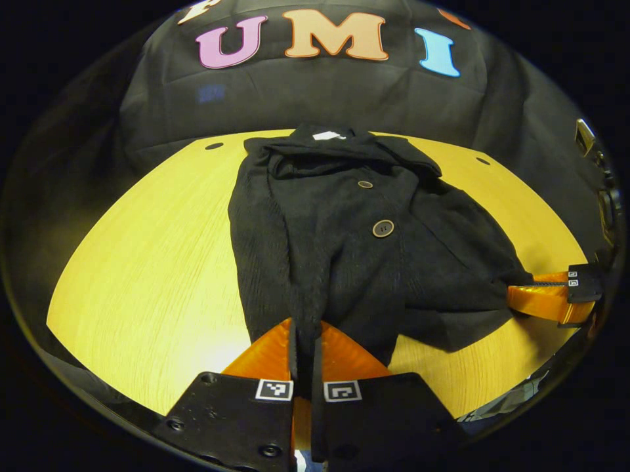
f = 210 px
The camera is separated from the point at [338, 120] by 0.611 m.
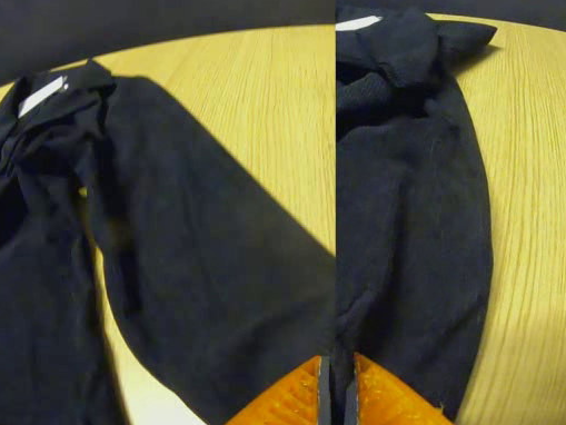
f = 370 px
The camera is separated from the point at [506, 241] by 0.207 m.
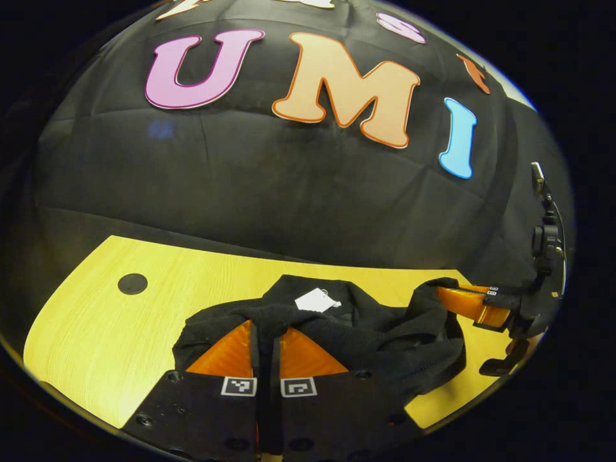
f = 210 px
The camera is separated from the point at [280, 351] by 0.096 m.
